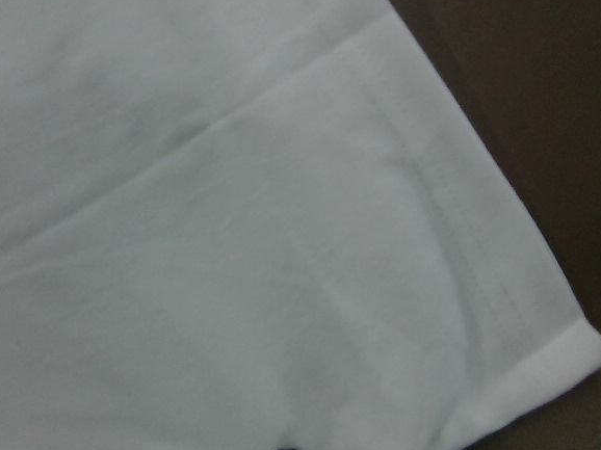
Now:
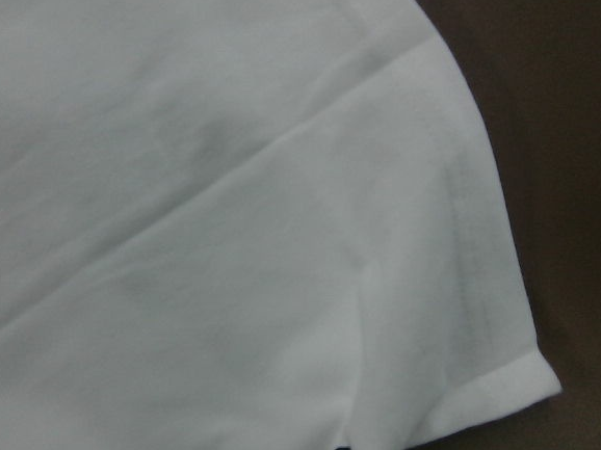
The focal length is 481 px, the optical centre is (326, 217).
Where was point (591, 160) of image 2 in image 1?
[560, 156]
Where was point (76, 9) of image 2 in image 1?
out of view
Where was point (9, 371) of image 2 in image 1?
out of view
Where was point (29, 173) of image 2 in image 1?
out of view
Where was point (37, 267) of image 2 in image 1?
out of view
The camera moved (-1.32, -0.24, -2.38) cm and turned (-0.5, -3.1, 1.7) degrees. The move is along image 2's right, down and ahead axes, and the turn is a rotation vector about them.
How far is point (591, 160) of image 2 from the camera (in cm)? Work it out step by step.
Match in image 1: (560, 156)
Lens distortion: small
With the camera's turn undone = (560, 156) rotated by (0.5, 3.1, -1.7) degrees = (591, 142)
Parallax in y = 142 − 160 = -18 px
Pixels from centre = 142 − 217 = -75 px
Depth = (focal length × move down − pixels from centre × move ahead) / parallax = (481 × (-0.24) − (-75) × (-2.38)) / (-18) = (-115.44 − 178.5) / (-18) = -293.94 / (-18) = 16.3 cm
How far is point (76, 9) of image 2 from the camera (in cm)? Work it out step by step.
Match in image 1: out of view, so can't triangulate
Depth ≈ 17.0 cm
